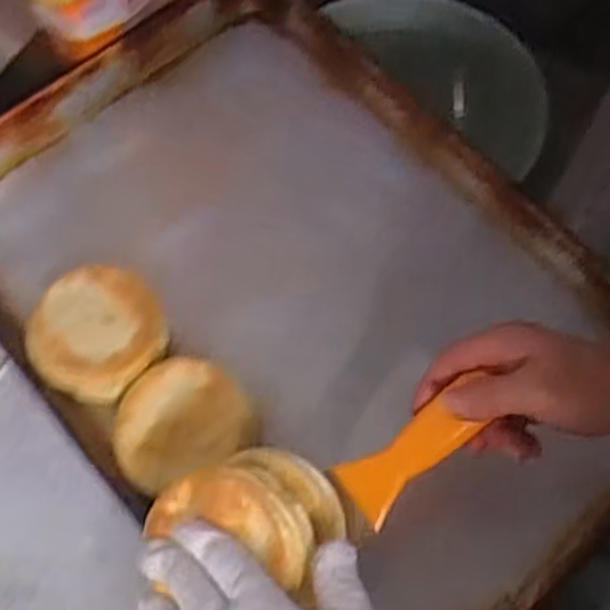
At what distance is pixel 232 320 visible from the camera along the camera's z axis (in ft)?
2.296

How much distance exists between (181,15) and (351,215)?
250mm

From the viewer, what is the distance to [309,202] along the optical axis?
754mm

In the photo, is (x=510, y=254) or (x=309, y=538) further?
(x=510, y=254)

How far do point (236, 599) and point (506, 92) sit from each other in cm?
102.2

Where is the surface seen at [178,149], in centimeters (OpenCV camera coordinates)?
(-11.2, -13.8, 76.5)

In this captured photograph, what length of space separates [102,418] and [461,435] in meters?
0.295

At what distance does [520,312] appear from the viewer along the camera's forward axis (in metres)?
0.708

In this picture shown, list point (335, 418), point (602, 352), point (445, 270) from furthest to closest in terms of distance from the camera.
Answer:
point (445, 270) > point (335, 418) > point (602, 352)

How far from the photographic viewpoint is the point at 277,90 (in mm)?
795

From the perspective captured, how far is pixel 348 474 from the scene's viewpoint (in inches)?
21.29

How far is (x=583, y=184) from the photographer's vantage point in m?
0.862

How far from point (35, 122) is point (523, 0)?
0.671 m

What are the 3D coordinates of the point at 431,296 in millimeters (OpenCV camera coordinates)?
(114, -8, 733)

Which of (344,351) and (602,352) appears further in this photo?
(344,351)

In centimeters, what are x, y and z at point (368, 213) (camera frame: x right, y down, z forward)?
(5.9, -8.3, 75.5)

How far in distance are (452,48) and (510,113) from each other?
0.194 metres

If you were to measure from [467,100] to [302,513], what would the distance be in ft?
3.097

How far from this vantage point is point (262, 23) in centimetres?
83.3

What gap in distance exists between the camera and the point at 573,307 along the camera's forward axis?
27.53 inches

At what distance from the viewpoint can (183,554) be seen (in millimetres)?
491

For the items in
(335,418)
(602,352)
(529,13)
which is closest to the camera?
(602,352)

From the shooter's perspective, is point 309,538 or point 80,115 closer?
point 309,538
